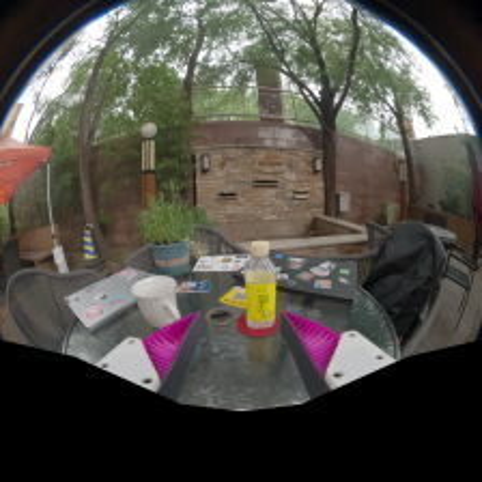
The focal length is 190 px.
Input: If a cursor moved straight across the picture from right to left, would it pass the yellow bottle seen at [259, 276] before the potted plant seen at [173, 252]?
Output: yes
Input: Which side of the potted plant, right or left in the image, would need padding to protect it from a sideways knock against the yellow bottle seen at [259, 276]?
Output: right
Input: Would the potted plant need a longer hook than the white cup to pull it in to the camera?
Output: yes
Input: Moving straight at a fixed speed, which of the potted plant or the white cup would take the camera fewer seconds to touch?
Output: the white cup
